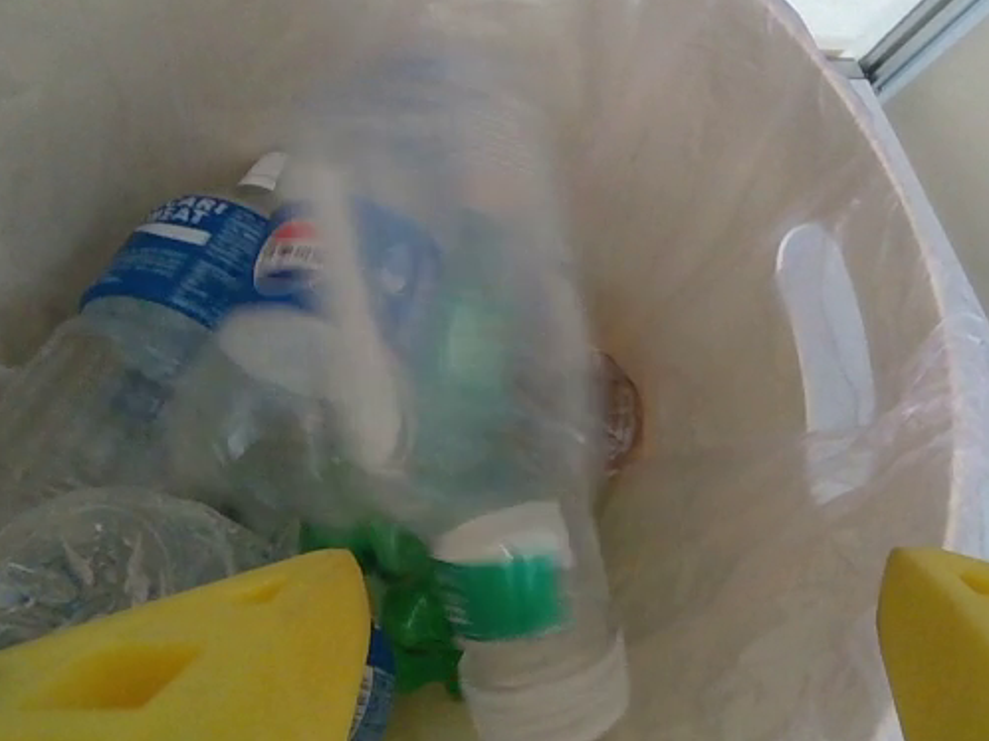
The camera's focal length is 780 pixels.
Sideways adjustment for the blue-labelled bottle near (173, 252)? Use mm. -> 139 mm left
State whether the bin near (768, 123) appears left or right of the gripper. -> Right
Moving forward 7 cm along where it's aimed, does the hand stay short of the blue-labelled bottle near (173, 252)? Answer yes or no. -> Yes
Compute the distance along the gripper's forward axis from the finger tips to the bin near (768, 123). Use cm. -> ~17.3 cm
